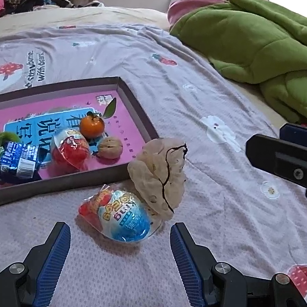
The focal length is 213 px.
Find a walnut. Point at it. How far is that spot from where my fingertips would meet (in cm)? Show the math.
Where the fingertips would meet: at (122, 227), depth ≈ 13.1 cm
Walnut: at (111, 148), depth ≈ 28.4 cm
Forward = object depth − fingertip depth = 28.4 − 13.1 = 15.3 cm
Right of the fingertips ≈ -1.5 cm
Down from the fingertips ≈ -6.6 cm
Straight-line distance = √(forward² + right² + down²) = √(15.3² + (-1.5)² + (-6.6)²) = 16.7 cm
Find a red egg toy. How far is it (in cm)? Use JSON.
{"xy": [71, 148], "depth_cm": 24.7}
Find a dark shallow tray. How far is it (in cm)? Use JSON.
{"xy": [54, 189], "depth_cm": 25.4}
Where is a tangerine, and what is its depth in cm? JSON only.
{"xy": [92, 126], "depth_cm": 30.8}
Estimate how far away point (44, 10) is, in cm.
108.8
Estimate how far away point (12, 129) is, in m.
0.326
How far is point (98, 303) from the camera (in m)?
0.175
